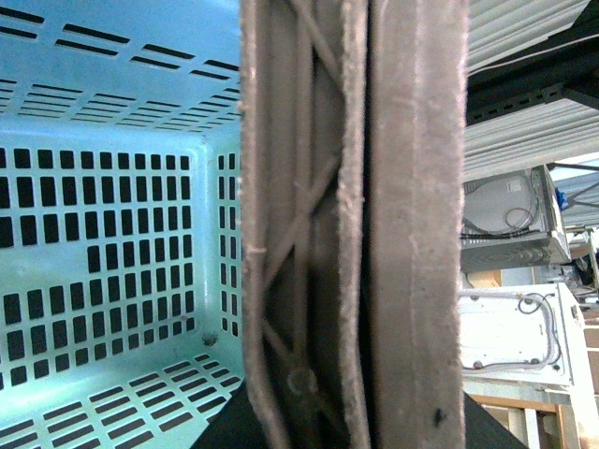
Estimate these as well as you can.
Looking through the camera, point <56, 410> is about 0.262 m away.
From the camera's viewpoint, the closer of point <580, 52> and point <196, 327> is point <196, 327>.
In the depth comparison of point <213, 401> and point <196, 291>, the closer one is point <213, 401>.
The estimated distance from point <196, 327> to point <213, 401> is 0.079 m.
